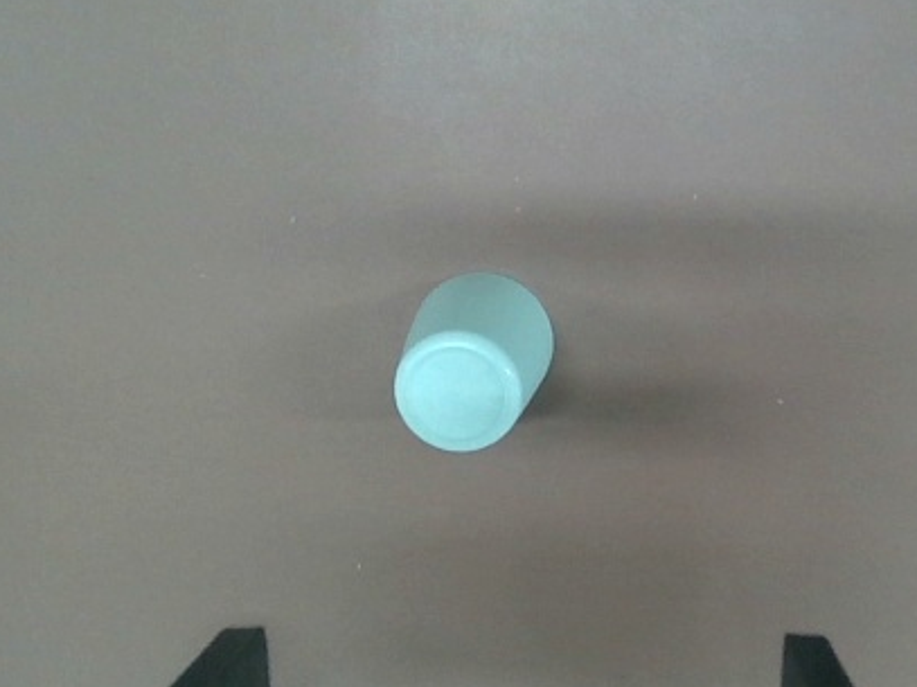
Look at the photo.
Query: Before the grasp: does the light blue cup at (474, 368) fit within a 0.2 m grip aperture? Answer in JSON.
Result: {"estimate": true}
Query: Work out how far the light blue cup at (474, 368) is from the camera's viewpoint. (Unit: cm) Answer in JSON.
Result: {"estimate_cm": 38.0}
